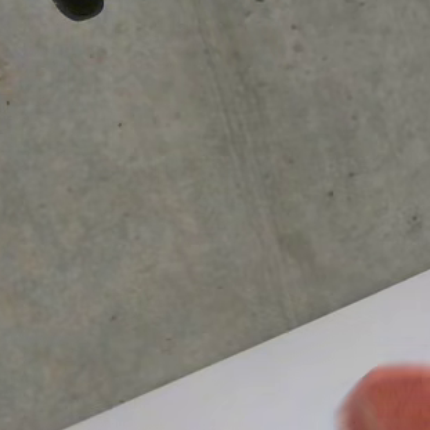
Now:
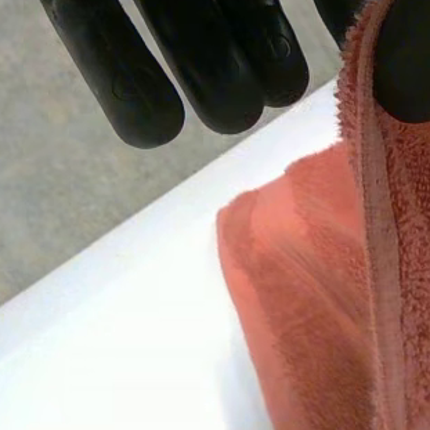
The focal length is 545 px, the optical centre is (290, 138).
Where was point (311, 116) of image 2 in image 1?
[248, 383]
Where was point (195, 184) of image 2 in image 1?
[118, 423]
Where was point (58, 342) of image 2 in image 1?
out of view
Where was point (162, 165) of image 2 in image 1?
[92, 389]
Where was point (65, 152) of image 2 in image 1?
[1, 358]
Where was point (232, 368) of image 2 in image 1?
out of view
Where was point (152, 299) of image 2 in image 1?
out of view
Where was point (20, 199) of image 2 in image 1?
out of view
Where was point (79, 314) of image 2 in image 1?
out of view
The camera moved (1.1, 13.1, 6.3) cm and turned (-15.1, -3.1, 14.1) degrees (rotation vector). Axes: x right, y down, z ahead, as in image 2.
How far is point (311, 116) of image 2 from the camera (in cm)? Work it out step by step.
Same point in image 1: (248, 383)
Lens distortion: small
Without the rotation = (248, 383) rotated by (15.1, 3.1, -14.1) degrees = (319, 226)
Parallax in y = 226 - 116 = 110 px
Pixels from centre = 226 - 138 = 88 px
Depth = (focal length × move down - pixels from centre × move ahead) / parallax = (545 × 13.1 - 88 × 6.3) / 110 = (7139.5 - 554.4) / 110 = 6585.1 / 110 = 59.9 cm
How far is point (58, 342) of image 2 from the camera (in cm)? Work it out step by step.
Same point in image 1: out of view, so can't triangulate
Estimated depth ≈ 43.0 cm
